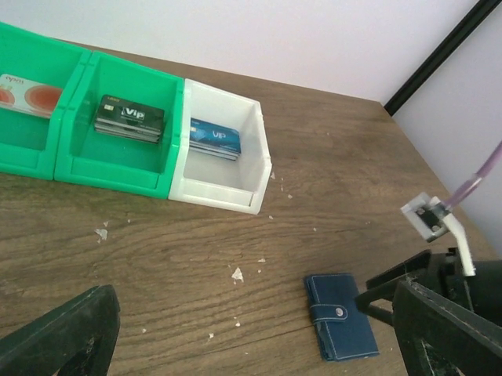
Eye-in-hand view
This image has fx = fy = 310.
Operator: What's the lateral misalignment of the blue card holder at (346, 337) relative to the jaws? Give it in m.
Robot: Measured left/right from the fingertips, the blue card holder at (346, 337) sits 0.108 m to the right.
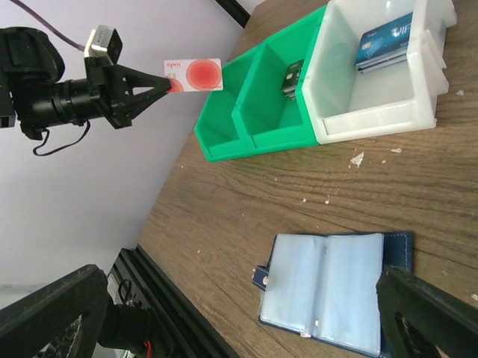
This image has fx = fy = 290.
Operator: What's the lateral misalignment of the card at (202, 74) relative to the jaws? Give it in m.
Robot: Measured left/right from the fingertips, the card at (202, 74) sits 0.061 m to the left.
